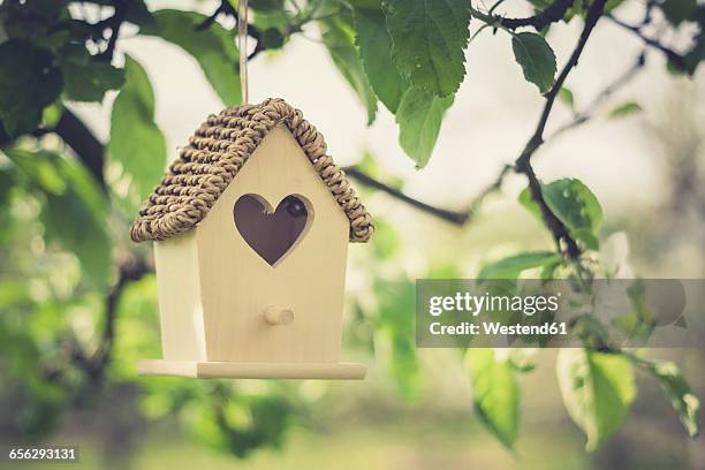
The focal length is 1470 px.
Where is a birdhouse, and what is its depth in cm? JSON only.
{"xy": [252, 249], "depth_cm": 98.5}
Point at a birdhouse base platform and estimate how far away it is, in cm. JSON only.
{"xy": [252, 369], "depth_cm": 90.1}
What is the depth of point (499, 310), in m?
1.058
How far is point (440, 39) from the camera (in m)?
0.813
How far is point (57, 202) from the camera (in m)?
1.223
